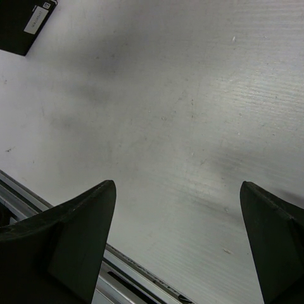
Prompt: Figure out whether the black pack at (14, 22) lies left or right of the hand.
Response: Left

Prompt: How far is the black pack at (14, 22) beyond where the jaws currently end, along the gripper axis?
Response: 0.232 m

